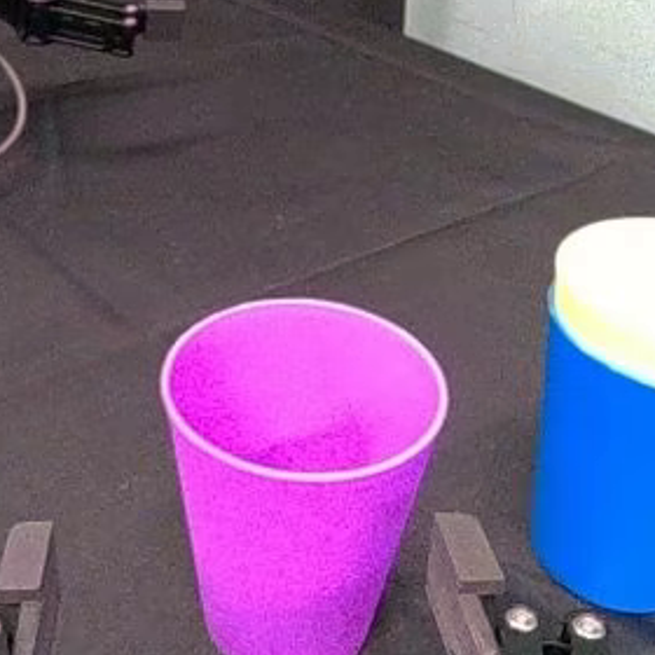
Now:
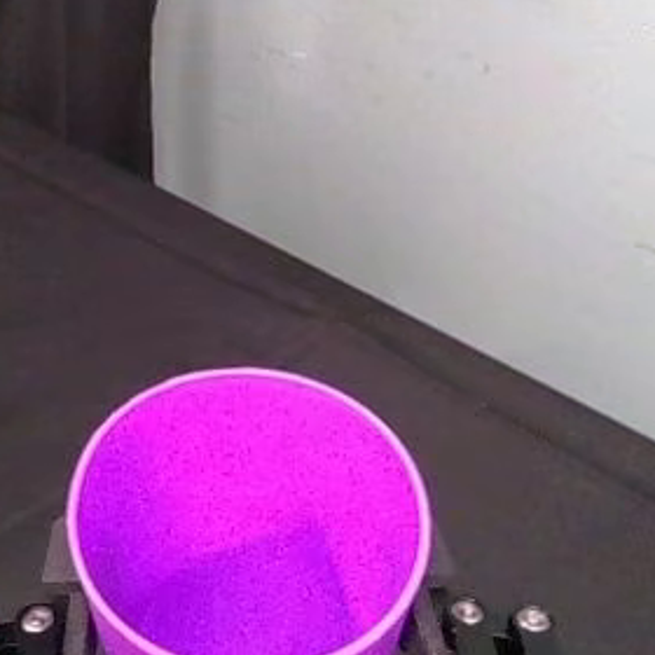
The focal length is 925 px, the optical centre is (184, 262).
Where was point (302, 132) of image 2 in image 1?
[547, 34]
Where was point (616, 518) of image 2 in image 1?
out of view
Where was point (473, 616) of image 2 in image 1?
on the gripper
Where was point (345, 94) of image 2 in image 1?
out of view
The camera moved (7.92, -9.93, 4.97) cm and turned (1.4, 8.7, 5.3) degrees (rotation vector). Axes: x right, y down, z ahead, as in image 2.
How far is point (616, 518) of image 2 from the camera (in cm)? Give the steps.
In image 1: out of view, so can't triangulate
Depth ~ 36.6 cm
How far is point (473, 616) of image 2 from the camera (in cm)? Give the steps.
In image 1: it moves with the camera, so can't triangulate
Depth ~ 15.5 cm
